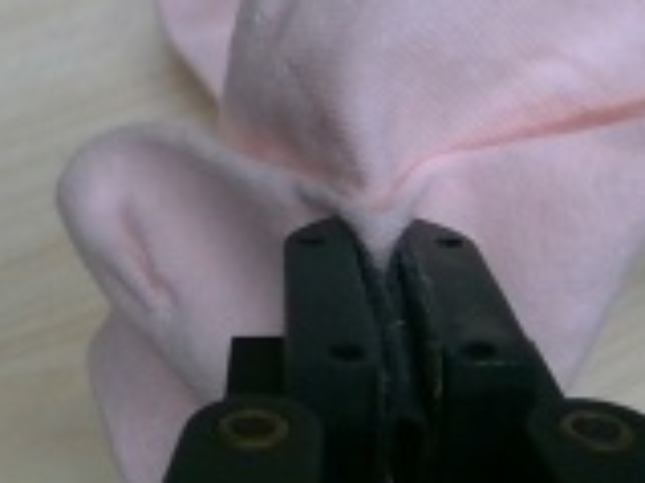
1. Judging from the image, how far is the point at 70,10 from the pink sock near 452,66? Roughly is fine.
~14 cm
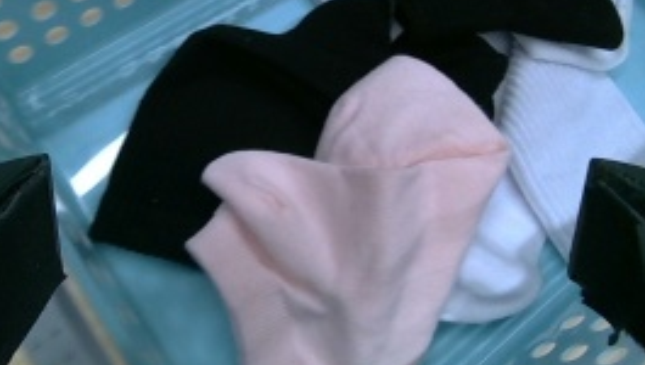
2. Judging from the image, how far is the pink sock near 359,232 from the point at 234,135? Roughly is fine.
~6 cm
